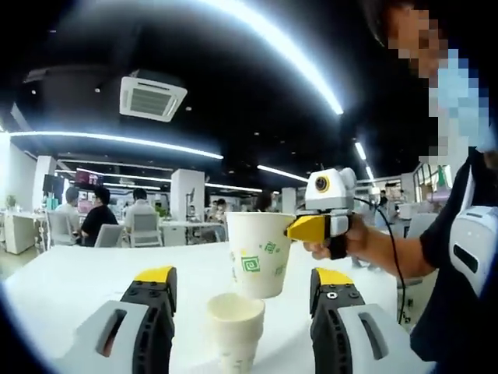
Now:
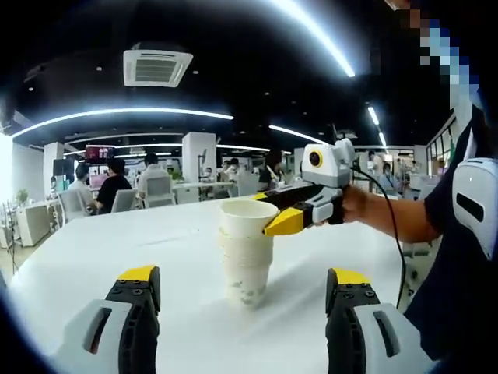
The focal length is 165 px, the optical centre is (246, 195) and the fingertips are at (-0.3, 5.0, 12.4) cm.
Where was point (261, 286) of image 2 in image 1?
[249, 355]
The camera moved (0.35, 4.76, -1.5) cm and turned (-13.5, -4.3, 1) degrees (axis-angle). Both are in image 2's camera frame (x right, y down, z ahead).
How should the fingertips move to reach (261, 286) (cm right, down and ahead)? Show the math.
In image 1: (249, 355)
Lens distortion: too large to triangulate
Depth ≈ 19.9 cm
Right of the camera ≈ 2.0 cm
Down from the camera ≈ 12.3 cm
From the fingertips = (right, down, depth) - fingertips = (2.0, 12.3, 19.9) - (-0.3, 5.0, 12.4) = (2.3, 7.3, 7.5) cm
Between the fingers? no
